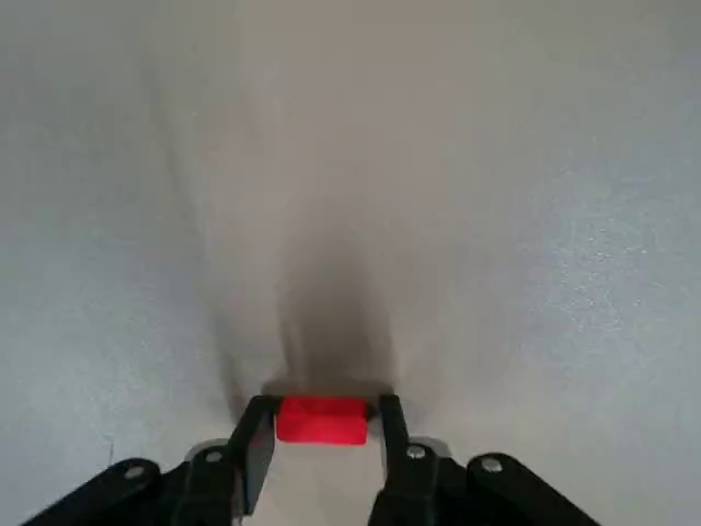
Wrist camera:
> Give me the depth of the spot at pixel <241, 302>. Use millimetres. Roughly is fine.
~149 mm.
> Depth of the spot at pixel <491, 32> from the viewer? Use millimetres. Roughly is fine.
~128 mm.
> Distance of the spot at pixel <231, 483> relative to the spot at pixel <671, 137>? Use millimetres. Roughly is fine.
~162 mm.
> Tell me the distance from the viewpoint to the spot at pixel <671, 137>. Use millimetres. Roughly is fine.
~133 mm.
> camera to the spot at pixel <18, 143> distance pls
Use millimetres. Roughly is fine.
~140 mm.
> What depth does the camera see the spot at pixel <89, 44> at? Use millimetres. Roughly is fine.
~133 mm.
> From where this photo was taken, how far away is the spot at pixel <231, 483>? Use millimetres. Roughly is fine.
~99 mm.
